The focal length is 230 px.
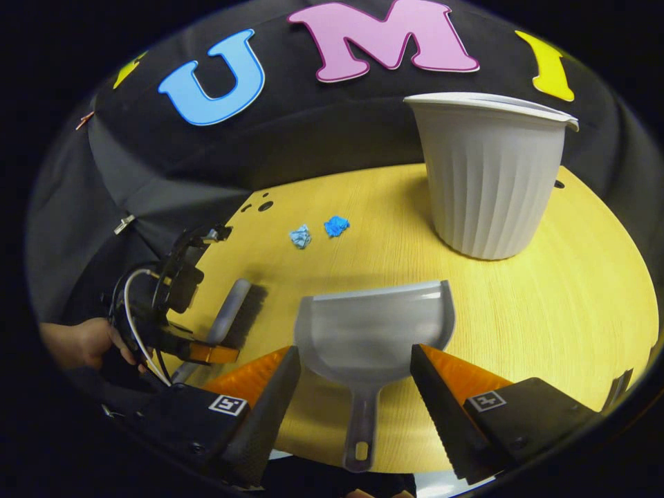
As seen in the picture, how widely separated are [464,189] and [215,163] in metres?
0.695

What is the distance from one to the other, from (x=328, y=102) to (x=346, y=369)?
57.3 centimetres

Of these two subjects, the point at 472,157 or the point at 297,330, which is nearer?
the point at 472,157

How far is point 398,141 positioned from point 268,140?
0.344 metres

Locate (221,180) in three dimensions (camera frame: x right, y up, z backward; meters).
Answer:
(-0.383, 0.268, -0.663)

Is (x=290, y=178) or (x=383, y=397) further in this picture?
(x=290, y=178)

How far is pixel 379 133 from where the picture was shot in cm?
46.3

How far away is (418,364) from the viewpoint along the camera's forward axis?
0.116 m

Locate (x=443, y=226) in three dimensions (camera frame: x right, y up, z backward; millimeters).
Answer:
(161, 38, -293)

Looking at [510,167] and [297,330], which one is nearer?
[510,167]

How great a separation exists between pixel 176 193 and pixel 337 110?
25.73 inches

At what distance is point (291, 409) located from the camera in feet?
0.670

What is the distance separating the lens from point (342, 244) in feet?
1.309

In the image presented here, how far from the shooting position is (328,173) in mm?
613

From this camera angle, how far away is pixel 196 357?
0.208m

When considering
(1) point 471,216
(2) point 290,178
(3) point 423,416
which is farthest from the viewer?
(2) point 290,178

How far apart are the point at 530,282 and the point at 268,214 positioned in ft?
2.005

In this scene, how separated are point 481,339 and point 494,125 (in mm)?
254

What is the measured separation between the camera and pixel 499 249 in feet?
0.766

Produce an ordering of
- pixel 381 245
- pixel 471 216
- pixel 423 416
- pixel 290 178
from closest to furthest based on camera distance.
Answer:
pixel 423 416 → pixel 471 216 → pixel 381 245 → pixel 290 178

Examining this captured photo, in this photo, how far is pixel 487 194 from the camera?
0.191 meters

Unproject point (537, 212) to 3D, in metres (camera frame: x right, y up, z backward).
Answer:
(0.254, 0.055, -0.183)

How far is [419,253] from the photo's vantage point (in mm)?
322
